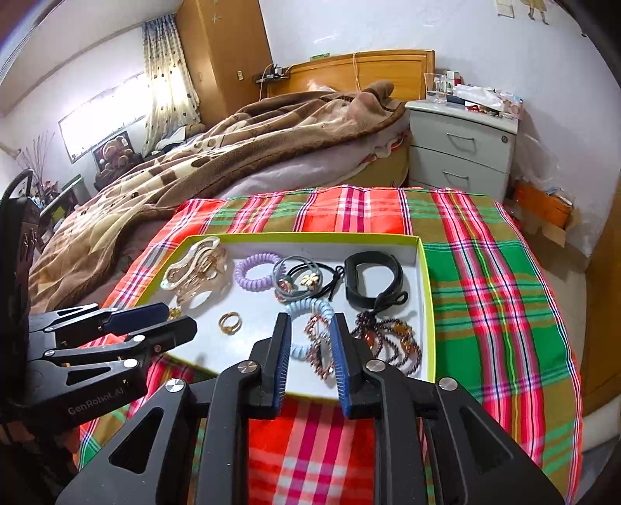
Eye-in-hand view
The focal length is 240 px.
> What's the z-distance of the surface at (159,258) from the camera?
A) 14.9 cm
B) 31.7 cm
B
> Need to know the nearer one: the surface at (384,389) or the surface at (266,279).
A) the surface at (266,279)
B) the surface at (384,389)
B
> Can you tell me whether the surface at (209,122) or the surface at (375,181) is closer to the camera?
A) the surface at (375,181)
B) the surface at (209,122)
A
